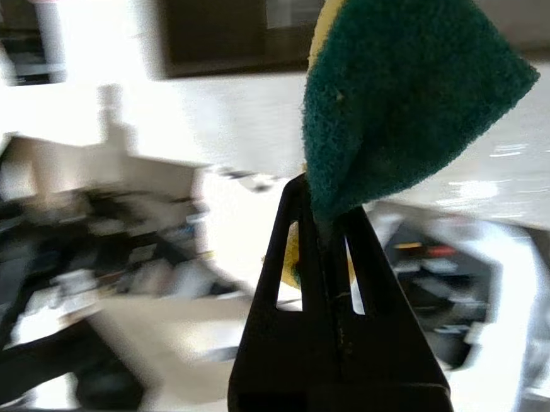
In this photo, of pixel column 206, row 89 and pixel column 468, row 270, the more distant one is pixel column 468, row 270.
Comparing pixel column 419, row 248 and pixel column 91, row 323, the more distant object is pixel column 419, row 248.
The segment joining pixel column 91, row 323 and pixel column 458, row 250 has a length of 821 mm.
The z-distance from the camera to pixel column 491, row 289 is 906 mm.
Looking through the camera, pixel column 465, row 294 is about 983 mm away.
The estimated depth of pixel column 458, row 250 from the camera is 913 mm.
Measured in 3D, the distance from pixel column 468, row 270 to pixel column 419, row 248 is 121 mm.
